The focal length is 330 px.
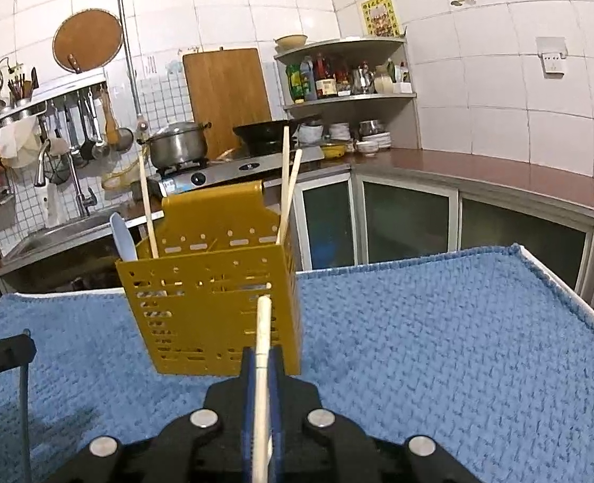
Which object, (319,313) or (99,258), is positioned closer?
(319,313)

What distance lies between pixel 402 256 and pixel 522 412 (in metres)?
1.181

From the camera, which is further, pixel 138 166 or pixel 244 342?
pixel 138 166

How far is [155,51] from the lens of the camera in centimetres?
136.5

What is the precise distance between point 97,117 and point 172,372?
1.453 metres

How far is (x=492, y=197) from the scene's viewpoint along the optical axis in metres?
0.856

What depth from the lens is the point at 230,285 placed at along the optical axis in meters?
0.258

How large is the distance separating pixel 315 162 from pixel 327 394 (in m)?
1.299

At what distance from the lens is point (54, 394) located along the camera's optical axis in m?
0.260

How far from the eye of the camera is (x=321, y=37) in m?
1.828

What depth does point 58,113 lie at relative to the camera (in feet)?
3.817

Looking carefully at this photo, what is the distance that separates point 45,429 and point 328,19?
2.371 meters

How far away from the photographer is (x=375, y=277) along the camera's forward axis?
17.41 inches

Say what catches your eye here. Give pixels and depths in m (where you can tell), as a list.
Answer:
- holder (214, 314): 0.269 m
- towel (471, 346): 0.286 m
- pale chopstick (262, 399)

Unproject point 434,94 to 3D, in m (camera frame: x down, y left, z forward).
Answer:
(-0.784, -0.742, 1.501)

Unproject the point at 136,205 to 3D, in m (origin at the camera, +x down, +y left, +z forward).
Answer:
(-0.168, 0.687, 1.288)

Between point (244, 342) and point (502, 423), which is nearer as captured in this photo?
point (502, 423)

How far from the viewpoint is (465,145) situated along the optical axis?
4.766 ft
